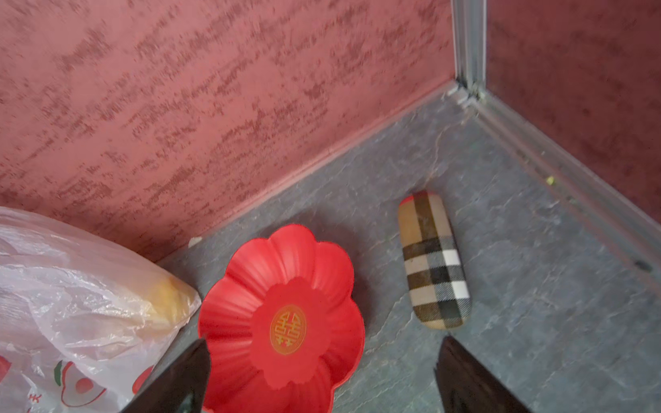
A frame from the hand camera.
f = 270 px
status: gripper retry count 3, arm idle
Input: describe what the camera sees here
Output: A red flower-shaped dish, a plaid case and a whitish plastic bag sit on a gray surface with reddish panels behind them.
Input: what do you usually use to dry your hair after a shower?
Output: A towel or hair dryer
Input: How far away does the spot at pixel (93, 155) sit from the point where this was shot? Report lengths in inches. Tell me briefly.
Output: About 15.6 inches.
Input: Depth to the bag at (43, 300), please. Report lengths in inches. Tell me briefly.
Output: Roughly 14.3 inches.
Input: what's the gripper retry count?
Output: 3
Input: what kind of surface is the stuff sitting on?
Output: It's all on a mottled gray surface.
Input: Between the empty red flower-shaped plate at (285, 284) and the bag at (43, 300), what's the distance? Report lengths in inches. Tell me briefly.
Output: It's about 13.3 inches.
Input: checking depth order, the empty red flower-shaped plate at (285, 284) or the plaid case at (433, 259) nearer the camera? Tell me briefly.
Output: The closer one is the plaid case.
